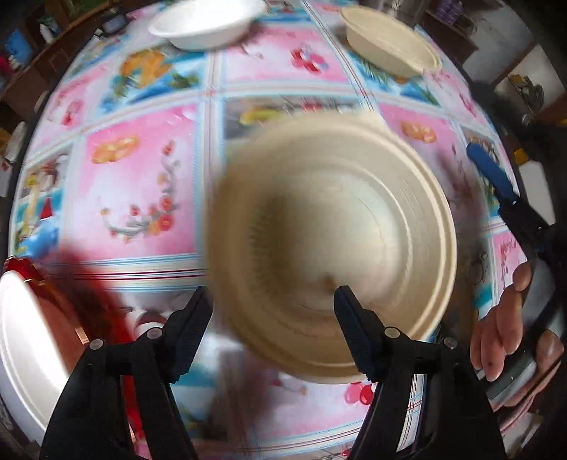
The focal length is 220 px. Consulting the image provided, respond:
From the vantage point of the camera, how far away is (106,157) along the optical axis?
142 millimetres

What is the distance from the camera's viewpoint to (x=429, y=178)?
0.11 meters

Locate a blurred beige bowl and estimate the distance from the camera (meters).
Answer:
(329, 247), 0.133 meters

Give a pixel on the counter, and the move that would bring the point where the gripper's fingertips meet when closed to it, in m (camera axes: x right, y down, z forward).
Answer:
(141, 184), offset (-0.098, -0.070, 0.010)

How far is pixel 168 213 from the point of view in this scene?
0.452 feet

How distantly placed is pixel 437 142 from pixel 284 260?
206 mm

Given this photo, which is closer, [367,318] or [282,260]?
[367,318]

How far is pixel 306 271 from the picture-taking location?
13.0 centimetres

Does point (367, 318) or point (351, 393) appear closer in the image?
point (367, 318)

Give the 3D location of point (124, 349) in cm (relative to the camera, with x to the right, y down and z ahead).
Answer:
(-5.9, 4.7, 6.4)

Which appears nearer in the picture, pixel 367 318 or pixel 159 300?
pixel 367 318

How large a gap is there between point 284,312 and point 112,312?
0.410 feet

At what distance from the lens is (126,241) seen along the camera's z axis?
13.2cm

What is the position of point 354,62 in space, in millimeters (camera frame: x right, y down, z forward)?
(94, -194, 181)

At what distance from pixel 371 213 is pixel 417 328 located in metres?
0.08

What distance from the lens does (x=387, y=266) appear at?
0.424 ft

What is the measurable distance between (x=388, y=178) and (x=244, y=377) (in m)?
0.16

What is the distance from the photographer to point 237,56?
17.0 centimetres

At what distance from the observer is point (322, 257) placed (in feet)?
0.43

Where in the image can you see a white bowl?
[201, 21]
